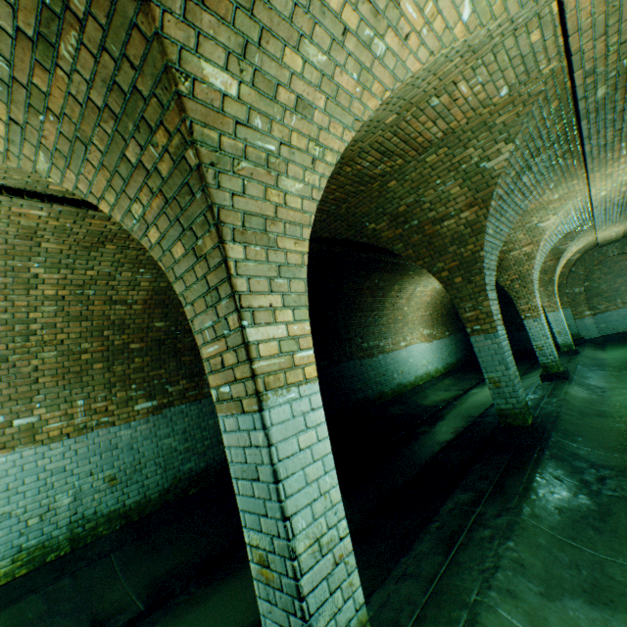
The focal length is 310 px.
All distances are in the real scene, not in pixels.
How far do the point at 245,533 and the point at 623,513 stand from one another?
13.4ft

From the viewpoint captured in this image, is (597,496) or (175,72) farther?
(597,496)

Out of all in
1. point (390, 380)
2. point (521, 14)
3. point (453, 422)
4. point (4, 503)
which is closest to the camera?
point (521, 14)

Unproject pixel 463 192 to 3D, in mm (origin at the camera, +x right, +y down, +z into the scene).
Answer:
(2275, -1830, 4742)

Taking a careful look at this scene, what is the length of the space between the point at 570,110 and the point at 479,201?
1416 mm

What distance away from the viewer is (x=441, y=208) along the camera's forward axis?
5.02 metres

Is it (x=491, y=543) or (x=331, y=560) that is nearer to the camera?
(x=331, y=560)

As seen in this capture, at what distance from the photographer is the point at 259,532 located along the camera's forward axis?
1750mm

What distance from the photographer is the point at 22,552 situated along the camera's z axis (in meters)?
4.24

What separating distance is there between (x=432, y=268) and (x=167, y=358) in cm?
535

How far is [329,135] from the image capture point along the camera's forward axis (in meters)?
2.16

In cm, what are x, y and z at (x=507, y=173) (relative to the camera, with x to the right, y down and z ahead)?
(283, -203, 457)

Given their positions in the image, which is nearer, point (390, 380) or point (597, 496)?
point (597, 496)

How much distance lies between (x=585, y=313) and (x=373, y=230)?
16.2 m

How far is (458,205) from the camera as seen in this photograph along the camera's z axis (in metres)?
4.91

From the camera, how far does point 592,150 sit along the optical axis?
5.07 m

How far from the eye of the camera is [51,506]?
455 centimetres

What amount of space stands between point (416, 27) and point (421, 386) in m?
12.5

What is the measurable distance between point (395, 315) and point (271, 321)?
1151cm

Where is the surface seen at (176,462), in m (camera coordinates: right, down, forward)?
(-2.56, 2.80, 5.88)

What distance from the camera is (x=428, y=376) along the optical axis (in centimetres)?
1394

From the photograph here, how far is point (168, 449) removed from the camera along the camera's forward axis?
5832 mm

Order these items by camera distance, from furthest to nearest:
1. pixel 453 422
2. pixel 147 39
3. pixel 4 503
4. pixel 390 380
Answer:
1. pixel 390 380
2. pixel 453 422
3. pixel 4 503
4. pixel 147 39
